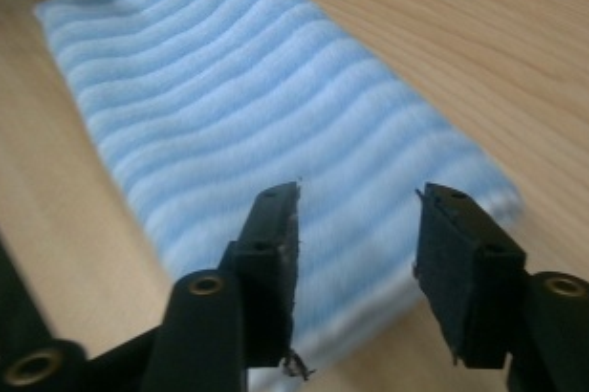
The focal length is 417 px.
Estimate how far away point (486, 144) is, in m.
0.196
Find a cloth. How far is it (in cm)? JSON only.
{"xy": [249, 115], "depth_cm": 21.5}
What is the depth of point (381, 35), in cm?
23.7
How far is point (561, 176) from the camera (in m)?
0.183
